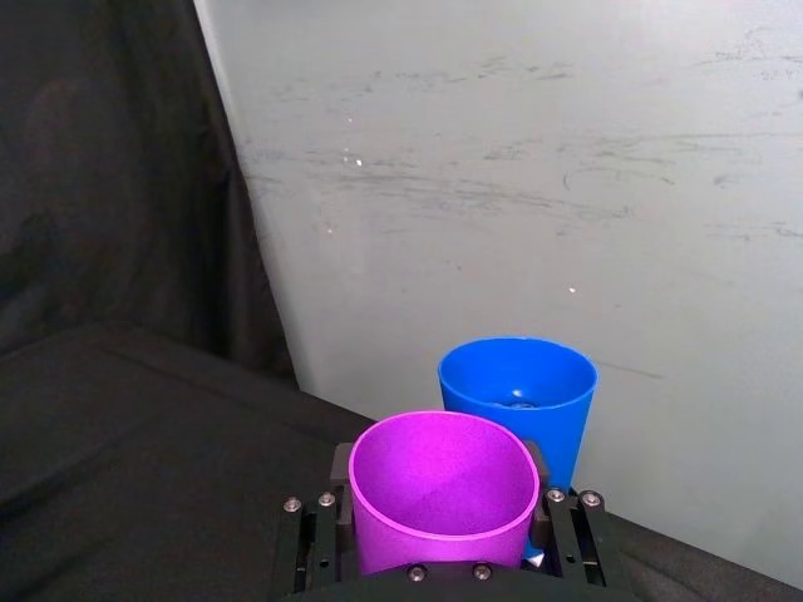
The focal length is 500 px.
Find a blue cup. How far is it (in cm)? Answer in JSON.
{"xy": [531, 385], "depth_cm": 22.9}
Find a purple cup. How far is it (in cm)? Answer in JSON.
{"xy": [444, 482], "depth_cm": 16.5}
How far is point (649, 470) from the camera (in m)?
0.624
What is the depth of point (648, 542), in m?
0.322
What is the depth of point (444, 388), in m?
0.210
